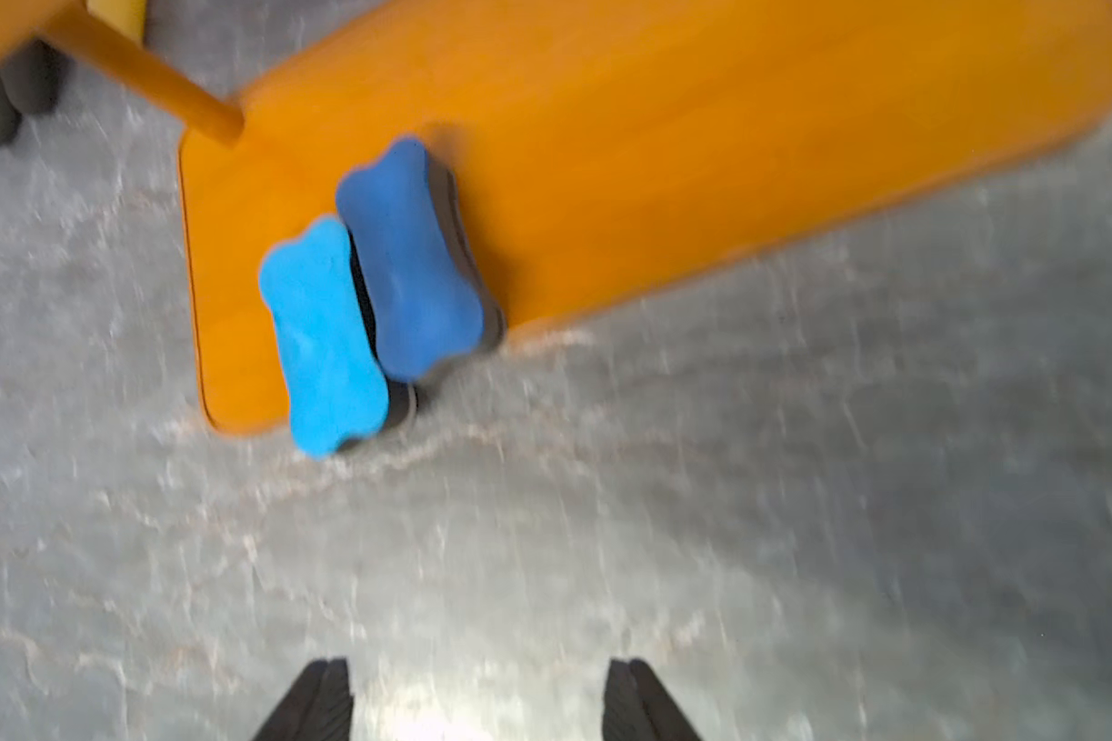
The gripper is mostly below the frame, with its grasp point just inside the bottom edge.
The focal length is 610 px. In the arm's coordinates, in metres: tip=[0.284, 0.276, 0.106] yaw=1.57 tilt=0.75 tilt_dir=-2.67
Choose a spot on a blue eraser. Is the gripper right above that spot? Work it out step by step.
Blue eraser: pixel (438, 315)
Where the gripper would land: (598, 597)
Gap right in the picture: about -0.039 m
Gap up in the picture: about 0.076 m
Picture right, in the arm's axes = (cos(yaw), sin(yaw)) = (cos(1.57), sin(1.57)) = (0.001, 1.000)
Picture up, in the arm's axes = (-sin(yaw), cos(yaw)) = (-1.000, 0.001)
Move = gap right * picture right + gap up * picture up = -0.039 * (0.001, 1.000) + 0.076 * (-1.000, 0.001) = (-0.076, -0.039) m
Target = tip + move = (0.284, 0.276) + (-0.076, -0.039) = (0.208, 0.237) m
Distance to move = sqrt((-0.076)^2 + (-0.039)^2) = 0.085 m
Lined up (within 0.02 m)? 0.085 >= 0.02, so no
